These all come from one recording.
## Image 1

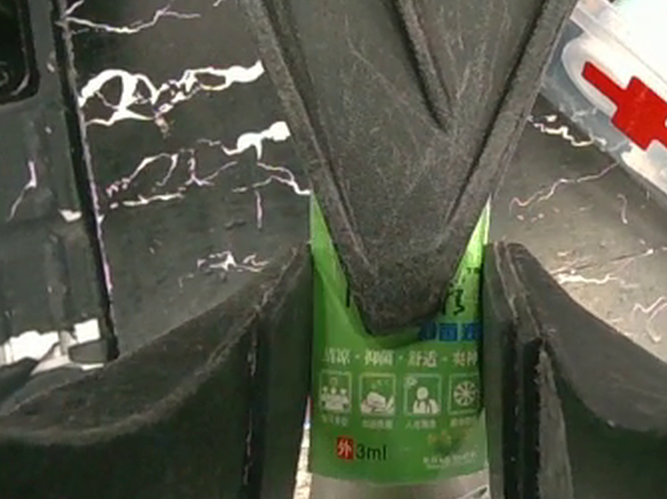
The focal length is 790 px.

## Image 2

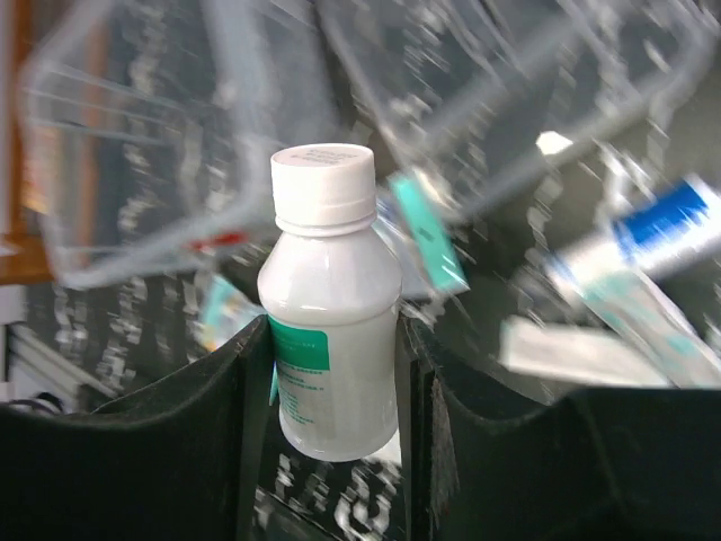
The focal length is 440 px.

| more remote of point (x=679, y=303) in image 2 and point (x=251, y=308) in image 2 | Point (x=251, y=308) in image 2. |
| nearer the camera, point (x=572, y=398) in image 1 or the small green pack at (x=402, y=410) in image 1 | Point (x=572, y=398) in image 1. |
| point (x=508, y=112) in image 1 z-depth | 12.0 cm. |
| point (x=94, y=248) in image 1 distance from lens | 37.4 cm. |
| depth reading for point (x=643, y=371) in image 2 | 23.1 cm. |
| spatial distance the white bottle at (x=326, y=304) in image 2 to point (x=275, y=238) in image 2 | 26.0 cm. |
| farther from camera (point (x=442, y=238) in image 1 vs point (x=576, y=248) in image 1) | Point (x=576, y=248) in image 1. |
